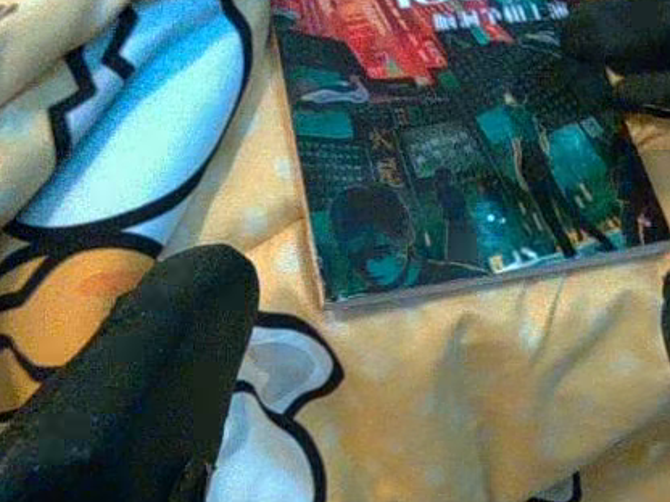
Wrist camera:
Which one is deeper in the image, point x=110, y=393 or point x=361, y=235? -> point x=361, y=235
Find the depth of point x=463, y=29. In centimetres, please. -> 26.4
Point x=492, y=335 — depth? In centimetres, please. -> 24.3
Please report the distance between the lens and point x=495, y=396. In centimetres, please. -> 25.9
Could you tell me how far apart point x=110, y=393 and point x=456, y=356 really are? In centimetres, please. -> 19.3
